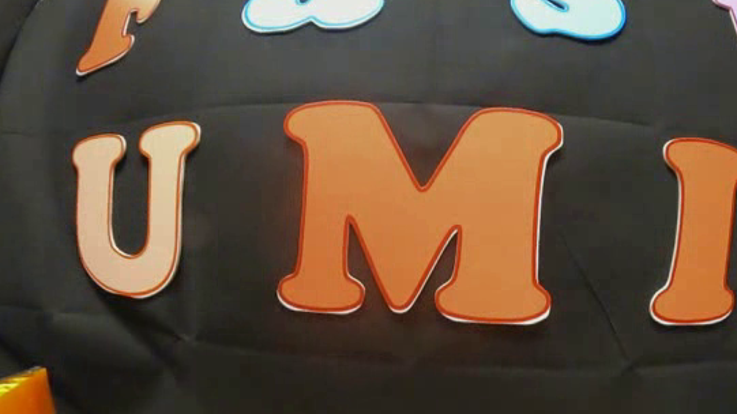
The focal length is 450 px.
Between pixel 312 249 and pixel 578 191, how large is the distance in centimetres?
39.7

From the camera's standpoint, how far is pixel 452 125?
61.7 centimetres

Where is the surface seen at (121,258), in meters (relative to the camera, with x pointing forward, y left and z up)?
(0.658, 0.421, -0.083)

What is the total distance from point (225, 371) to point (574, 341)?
0.552m

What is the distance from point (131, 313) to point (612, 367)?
80.1cm

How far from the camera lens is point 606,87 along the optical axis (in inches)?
23.47

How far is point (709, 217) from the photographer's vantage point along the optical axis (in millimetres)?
545

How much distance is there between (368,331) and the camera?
61.0 centimetres

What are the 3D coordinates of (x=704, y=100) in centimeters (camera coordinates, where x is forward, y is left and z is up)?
(56.9, -56.6, 23.7)

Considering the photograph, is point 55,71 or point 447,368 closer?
point 447,368

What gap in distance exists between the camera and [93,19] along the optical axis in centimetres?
77.9

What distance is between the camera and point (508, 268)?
581 millimetres

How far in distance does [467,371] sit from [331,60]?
0.585m

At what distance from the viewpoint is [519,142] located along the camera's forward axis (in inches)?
23.44

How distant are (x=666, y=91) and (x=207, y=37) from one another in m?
0.799

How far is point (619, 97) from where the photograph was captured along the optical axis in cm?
59.1

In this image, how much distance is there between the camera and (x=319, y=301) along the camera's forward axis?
620 millimetres

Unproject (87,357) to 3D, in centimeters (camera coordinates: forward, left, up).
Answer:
(65.9, 54.0, -29.7)

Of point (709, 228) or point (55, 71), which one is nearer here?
point (709, 228)

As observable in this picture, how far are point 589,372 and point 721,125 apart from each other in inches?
20.87
